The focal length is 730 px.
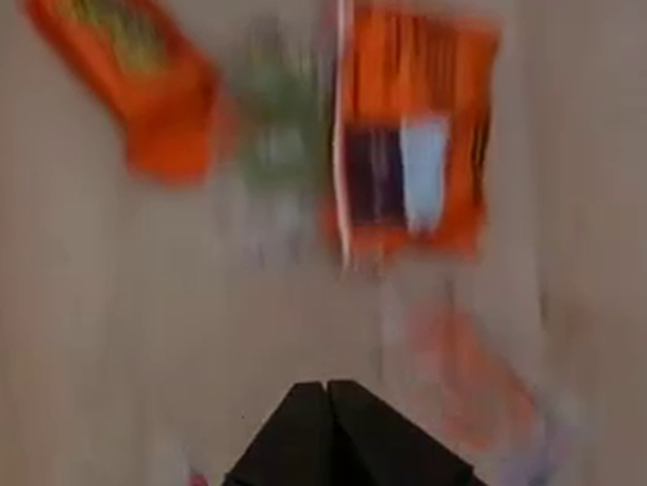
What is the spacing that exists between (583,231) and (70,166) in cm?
14.5

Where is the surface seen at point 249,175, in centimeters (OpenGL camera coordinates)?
(-2.1, 1.9, -20.2)

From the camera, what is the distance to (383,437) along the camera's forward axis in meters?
0.084

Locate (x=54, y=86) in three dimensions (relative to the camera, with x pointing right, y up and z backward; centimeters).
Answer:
(-7.5, 4.4, -19.8)

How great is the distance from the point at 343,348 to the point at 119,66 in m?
0.096

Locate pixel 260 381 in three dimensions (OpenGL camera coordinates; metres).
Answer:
(-0.018, -0.038, -0.198)

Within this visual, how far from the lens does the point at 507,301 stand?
0.209m

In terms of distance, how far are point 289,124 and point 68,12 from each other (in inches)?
2.54

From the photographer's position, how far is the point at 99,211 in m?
0.196

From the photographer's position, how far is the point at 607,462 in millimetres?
208

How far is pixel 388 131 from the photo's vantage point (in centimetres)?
19.0

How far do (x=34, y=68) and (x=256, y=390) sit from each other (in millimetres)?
109

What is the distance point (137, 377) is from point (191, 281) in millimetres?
30

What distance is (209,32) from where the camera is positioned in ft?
0.673

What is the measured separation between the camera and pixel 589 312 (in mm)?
212

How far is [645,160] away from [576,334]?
2.13 inches

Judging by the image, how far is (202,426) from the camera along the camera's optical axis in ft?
0.637

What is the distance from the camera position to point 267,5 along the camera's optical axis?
20.8 cm
